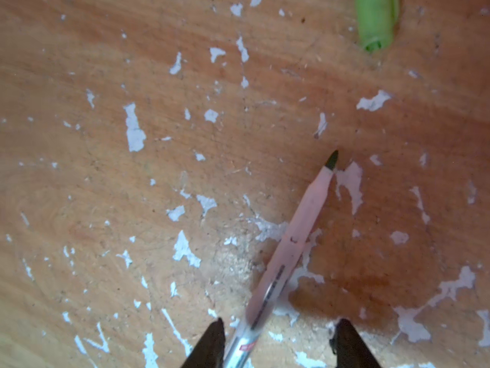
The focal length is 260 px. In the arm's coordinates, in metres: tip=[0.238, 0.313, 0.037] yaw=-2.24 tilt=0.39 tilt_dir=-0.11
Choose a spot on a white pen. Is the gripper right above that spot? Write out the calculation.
White pen: pixel (295, 237)
Going straight down, the gripper lands at: (287, 300)
Offset right in the picture ≈ 0.003 m
Offset up in the picture ≈ 0.028 m
Picture right, in the arm's axes = (cos(yaw), sin(yaw)) = (cos(-2.24), sin(-2.24)) = (-0.620, -0.784)
Picture up, in the arm's axes = (-sin(yaw), cos(yaw)) = (0.784, -0.620)
Move = offset right * picture right + offset up * picture up = 0.003 * (-0.620, -0.784) + 0.028 * (0.784, -0.620) = (0.020, -0.020) m
Goal = tip + move = (0.238, 0.313) + (0.020, -0.020) = (0.258, 0.293) m
Distance to move = sqrt(0.020^2 + (-0.020)^2) = 0.028 m
Lined up (within 0.02 m)? 0.028 >= 0.02, so no
